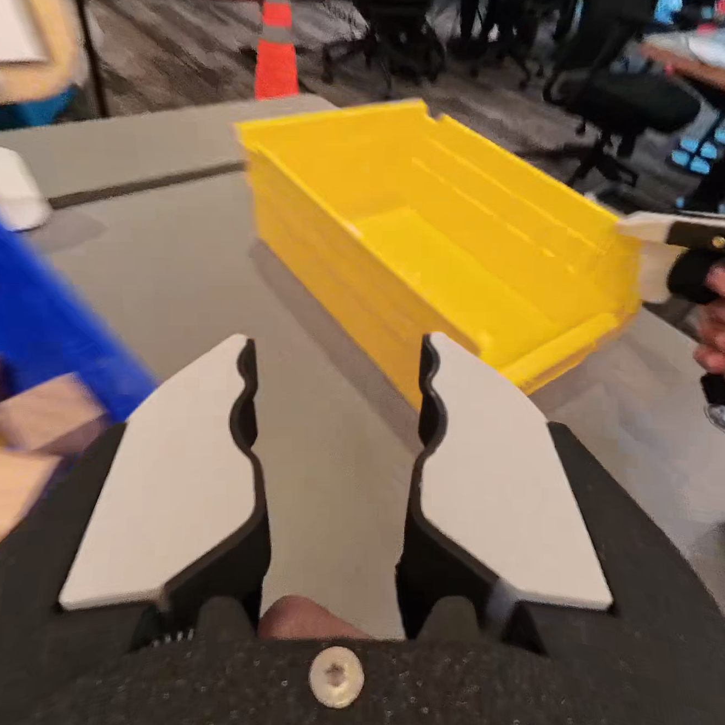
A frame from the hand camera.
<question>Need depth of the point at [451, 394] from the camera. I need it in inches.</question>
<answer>Its depth is about 4.0 inches.</answer>
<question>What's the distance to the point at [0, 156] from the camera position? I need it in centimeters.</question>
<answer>Looks like 44.6 centimeters.</answer>
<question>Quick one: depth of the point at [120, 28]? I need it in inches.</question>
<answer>Approximately 107.9 inches.</answer>
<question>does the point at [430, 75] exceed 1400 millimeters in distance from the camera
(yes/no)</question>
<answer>yes</answer>
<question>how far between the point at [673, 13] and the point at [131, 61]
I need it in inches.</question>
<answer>Best guess: 191.8 inches.</answer>
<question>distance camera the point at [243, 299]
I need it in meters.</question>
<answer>0.376 meters from the camera.</answer>
